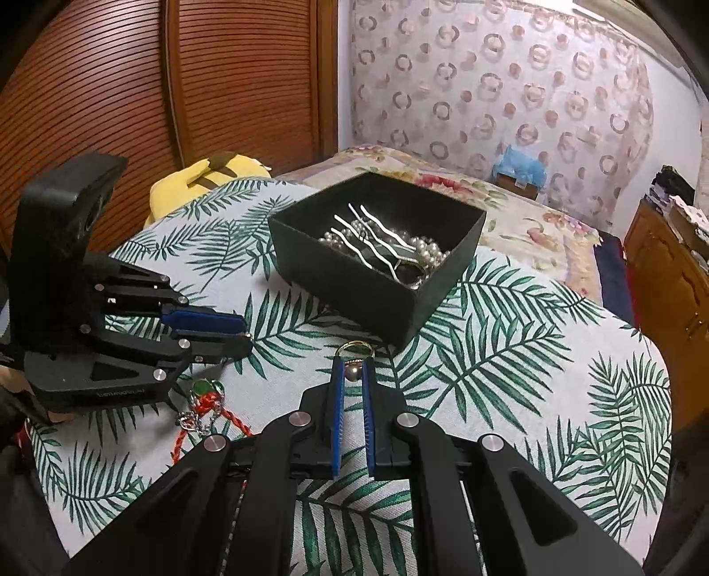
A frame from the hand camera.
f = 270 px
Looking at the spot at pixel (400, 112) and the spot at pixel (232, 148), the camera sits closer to the spot at pixel (232, 148).
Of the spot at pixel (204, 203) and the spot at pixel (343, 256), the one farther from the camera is the spot at pixel (204, 203).
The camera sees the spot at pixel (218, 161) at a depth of 608 millimeters.
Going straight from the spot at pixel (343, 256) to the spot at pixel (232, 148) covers 991 millimeters.
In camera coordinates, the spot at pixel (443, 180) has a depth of 1112 millimeters.
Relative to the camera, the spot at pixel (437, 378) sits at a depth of 164 millimeters.
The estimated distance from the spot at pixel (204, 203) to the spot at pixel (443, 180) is 1064 millimeters.
